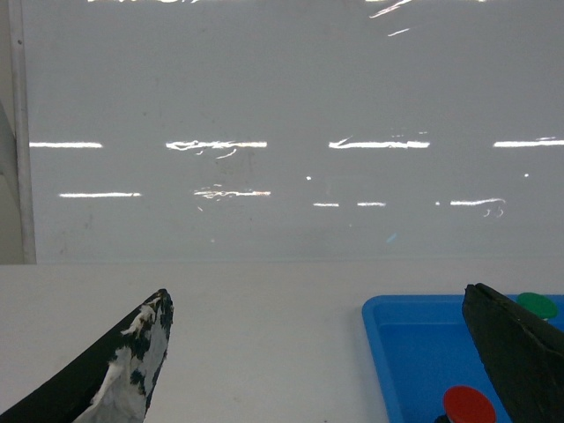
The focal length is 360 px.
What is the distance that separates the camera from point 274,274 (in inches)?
21.68

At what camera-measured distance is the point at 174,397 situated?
0.375 meters

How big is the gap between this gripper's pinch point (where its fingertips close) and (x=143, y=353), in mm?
47

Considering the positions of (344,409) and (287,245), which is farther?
(287,245)

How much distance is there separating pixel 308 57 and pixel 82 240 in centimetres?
48.0

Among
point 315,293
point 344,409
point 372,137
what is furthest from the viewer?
point 372,137

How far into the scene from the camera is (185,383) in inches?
15.30

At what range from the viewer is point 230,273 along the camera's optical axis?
552mm

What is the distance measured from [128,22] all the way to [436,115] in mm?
506

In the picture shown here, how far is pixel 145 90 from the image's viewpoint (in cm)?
55.9

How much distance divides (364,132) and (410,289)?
0.845 ft

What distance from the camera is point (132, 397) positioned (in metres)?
0.078

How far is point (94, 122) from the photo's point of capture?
0.569 meters

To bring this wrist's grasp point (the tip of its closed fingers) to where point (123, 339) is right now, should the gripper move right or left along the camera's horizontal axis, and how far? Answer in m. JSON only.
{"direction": "left", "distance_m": 0.044}

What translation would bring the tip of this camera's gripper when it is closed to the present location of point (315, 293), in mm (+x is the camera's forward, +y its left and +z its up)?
(410, -29, -81)

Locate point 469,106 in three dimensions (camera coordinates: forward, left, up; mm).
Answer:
(578, -294, 190)

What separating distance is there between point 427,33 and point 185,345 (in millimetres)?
578

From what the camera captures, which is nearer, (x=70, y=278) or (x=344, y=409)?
(x=344, y=409)

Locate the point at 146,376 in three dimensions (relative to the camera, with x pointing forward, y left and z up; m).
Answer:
(0.084, 0.034, -0.037)

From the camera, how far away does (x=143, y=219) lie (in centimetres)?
59.6

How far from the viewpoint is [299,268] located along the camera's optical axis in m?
0.561

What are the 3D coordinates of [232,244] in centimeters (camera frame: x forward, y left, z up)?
(60.5, 9.7, -3.9)

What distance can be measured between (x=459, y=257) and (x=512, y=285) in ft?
0.285

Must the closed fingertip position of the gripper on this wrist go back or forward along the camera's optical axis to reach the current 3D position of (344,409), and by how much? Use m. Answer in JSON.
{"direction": "forward", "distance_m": 0.257}

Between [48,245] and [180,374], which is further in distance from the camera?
[48,245]

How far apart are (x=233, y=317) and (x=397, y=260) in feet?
0.922

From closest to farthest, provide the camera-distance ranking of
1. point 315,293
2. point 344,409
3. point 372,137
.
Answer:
point 344,409, point 315,293, point 372,137
